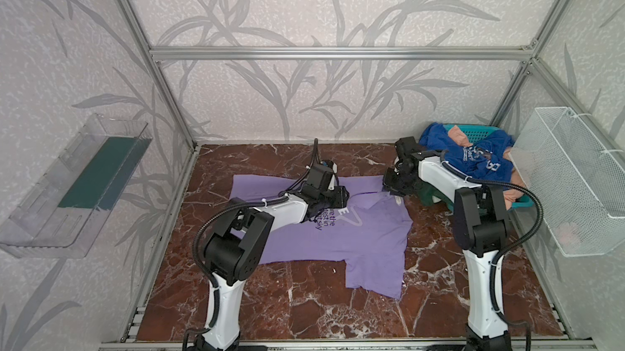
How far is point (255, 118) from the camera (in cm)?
119.7
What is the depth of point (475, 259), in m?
0.620
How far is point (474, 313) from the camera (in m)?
0.664
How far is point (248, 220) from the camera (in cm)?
59.1
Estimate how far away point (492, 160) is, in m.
1.045
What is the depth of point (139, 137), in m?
0.750
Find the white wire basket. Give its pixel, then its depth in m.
(584, 213), 0.784 m
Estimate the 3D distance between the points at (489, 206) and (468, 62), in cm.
59.5
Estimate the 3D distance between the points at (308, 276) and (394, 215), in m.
0.347
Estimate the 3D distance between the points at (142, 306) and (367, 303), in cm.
62.6
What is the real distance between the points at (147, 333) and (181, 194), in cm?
46.3
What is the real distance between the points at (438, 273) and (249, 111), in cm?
85.8
